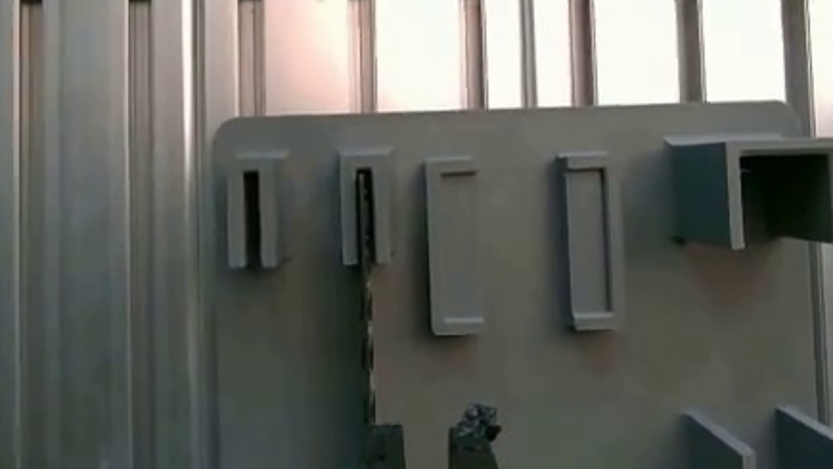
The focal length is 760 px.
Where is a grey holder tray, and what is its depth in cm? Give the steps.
Pixel: (592, 272)
Opposite edges: (219, 333), (816, 333)
Size in the image = 816 - 219 = 597 px
Physical size ≈ 20.9 cm
Distance from the camera = focal length * physical size / size in the image = 760 * 20.9 / 597 = 26.6 cm
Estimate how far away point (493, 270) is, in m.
0.263
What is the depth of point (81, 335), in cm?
26.6
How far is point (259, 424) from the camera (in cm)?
26.1
